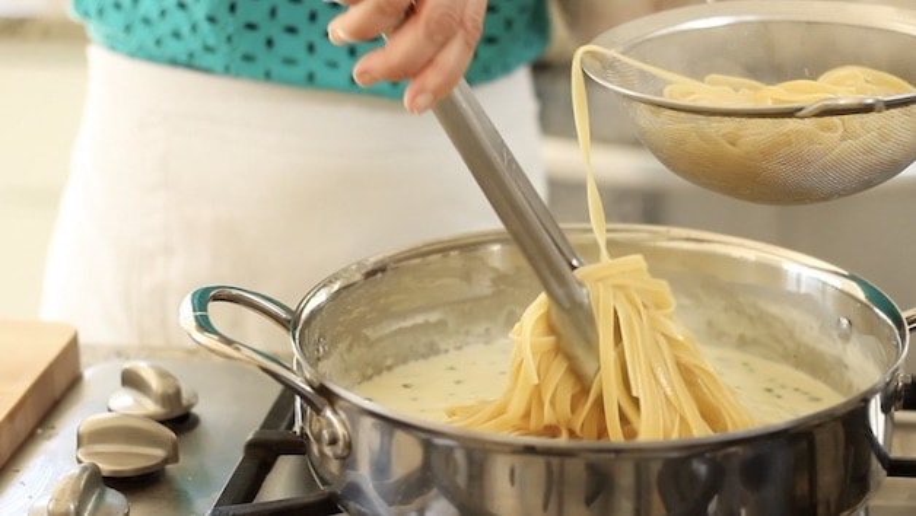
**Question:** For the log: distance between pixel 766,174 and the pot handle at 266,362? Use centimetres.
**Answer:** 30.3

**Question:** I want to know how far the metal tongs at 527,226 is from the camera. Use centimetres.
**Answer:** 105.5

**Question:** Using depth, how far is the white apron at 247,196 from the metal tongs at 527,226? Use centimetres.
**Answer:** 37.4

**Question:** Of the two, pixel 419,101 and the white apron at 247,196, which one is farther back?
**Answer:** white apron at 247,196

**Question:** Give me the depth of the pot handle at 266,362. Use centimetres.
**Answer:** 100.9

